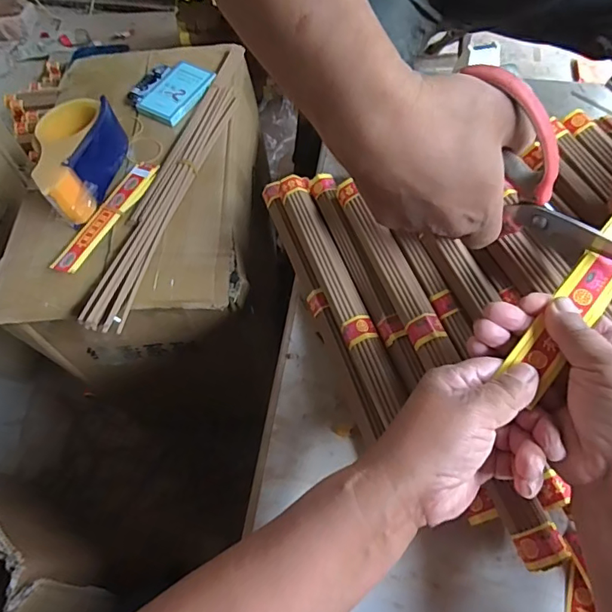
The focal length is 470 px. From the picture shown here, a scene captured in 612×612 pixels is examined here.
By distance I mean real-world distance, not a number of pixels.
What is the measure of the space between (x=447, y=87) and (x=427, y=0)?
497 mm

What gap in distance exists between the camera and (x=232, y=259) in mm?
515

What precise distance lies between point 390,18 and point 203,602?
605 millimetres

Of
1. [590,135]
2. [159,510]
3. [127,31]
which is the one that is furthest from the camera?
[127,31]

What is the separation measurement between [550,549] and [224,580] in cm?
19.1

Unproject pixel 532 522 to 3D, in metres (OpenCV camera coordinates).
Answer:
(0.138, 0.132, 0.290)

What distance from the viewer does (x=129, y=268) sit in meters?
0.485

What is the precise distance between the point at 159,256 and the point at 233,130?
211 mm

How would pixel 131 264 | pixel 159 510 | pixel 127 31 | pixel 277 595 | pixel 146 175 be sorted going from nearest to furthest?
pixel 277 595 → pixel 131 264 → pixel 146 175 → pixel 159 510 → pixel 127 31

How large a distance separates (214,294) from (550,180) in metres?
0.326

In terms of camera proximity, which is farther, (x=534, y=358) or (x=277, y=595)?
(x=534, y=358)

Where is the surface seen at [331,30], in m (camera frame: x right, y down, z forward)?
(0.014, -0.145, 0.250)

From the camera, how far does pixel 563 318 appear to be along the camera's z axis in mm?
276

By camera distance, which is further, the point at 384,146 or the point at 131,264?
the point at 131,264

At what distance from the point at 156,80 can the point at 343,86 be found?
46.4cm

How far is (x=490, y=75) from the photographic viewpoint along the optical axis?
0.264 metres

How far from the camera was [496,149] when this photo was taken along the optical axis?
275mm

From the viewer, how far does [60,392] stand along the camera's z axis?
0.851 metres

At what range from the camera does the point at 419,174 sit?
0.272 m

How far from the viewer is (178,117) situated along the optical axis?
1.967 feet

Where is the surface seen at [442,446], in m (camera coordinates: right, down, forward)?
(0.071, 0.073, 0.248)

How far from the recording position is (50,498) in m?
0.772

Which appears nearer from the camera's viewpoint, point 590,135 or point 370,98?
point 370,98
